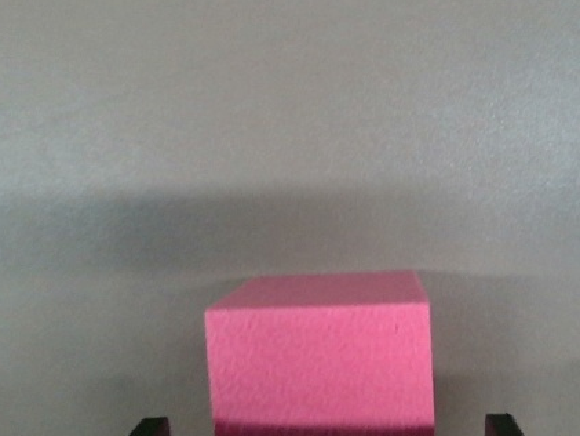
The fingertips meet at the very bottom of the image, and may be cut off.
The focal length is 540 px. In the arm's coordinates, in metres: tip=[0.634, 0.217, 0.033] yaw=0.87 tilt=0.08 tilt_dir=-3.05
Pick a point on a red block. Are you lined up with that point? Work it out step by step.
Red block: at (320, 371)
Going straight down, the gripper lands at: (330, 422)
Gap right in the picture ~ 0.001 m
Gap up in the picture ~ 0.024 m
Picture right, in the arm's axes = (cos(yaw), sin(yaw)) = (cos(0.87), sin(0.87)) = (0.645, 0.764)
Picture up, in the arm's axes = (-sin(yaw), cos(yaw)) = (-0.764, 0.645)
Move = gap right * picture right + gap up * picture up = 0.001 * (0.645, 0.764) + 0.024 * (-0.764, 0.645) = (-0.018, 0.016) m
New position = tip + move = (0.634, 0.217) + (-0.018, 0.016) = (0.616, 0.233) m
Length of the move = sqrt((-0.018)**2 + 0.016**2) = 0.024 m
Lined up (within 0.02 m)? 0.024 >= 0.02, so no
